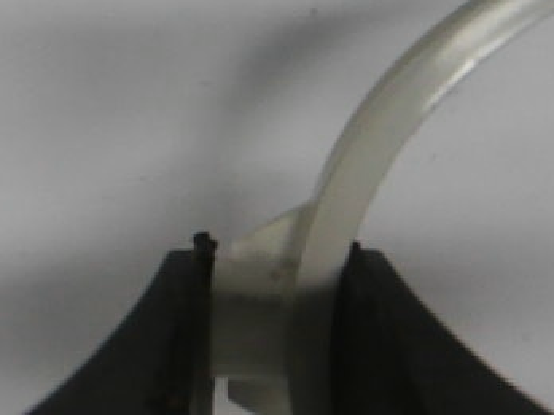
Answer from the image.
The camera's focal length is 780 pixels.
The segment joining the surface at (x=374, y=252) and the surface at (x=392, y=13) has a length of 104 mm.
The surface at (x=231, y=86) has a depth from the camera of 197 mm.
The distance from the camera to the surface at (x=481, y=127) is 214 mm.
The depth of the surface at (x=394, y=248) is 211 mm.
